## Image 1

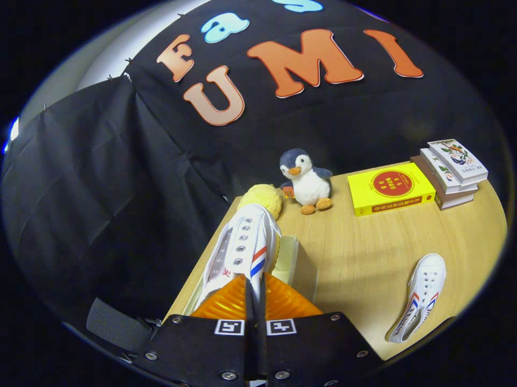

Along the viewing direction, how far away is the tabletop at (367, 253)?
Approximately 34.7 centimeters.
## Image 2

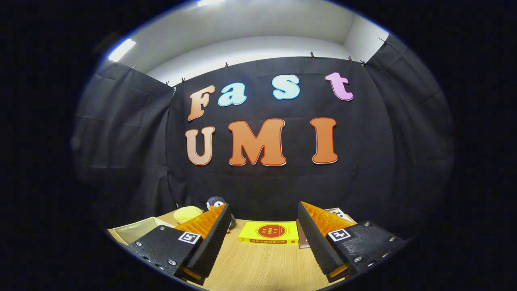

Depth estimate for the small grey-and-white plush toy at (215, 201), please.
Close to 59.7 centimeters.
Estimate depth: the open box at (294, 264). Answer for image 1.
I'd estimate 25.1 centimeters.
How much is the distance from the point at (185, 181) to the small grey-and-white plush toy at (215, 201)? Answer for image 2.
Straight line: 63.5 centimeters.
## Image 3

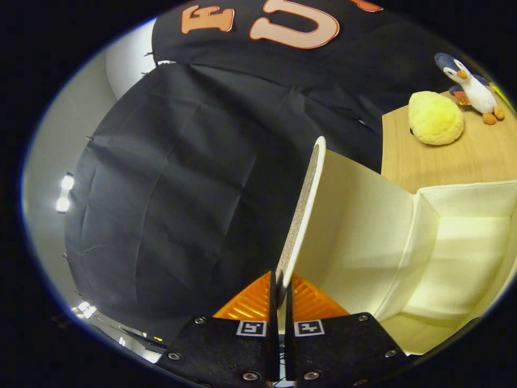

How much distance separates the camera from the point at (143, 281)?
That's 66.0 centimeters.
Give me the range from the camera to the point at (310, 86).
About 69.5 centimeters from the camera.
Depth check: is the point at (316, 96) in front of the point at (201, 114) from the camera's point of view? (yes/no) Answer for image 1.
Yes
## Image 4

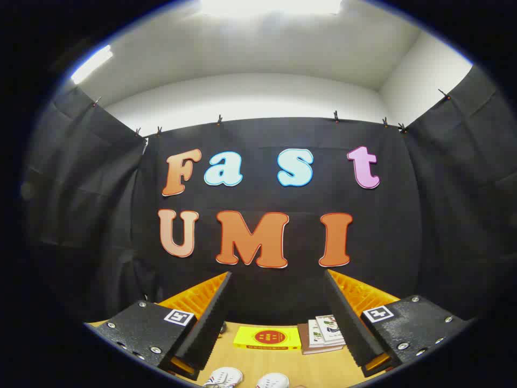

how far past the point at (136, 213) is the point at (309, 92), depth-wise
I'd say 66.2 centimeters.
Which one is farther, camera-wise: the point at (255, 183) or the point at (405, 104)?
the point at (405, 104)
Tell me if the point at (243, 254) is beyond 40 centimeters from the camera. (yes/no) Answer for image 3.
Yes
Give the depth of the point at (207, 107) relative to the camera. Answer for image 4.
It's roughly 169.7 centimeters from the lens.
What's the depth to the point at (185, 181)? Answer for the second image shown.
Estimated at 103.4 centimeters.
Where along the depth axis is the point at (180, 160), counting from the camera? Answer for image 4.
I'd estimate 114.6 centimeters.
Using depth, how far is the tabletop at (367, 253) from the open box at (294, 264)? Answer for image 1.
About 23.4 centimeters, straight-line.
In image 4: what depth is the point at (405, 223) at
Around 74.7 centimeters.
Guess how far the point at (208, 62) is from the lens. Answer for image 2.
That's 111.3 centimeters.
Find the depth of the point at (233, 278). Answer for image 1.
About 12.5 centimeters.
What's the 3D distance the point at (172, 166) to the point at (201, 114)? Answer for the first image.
Straight line: 39.6 centimeters.
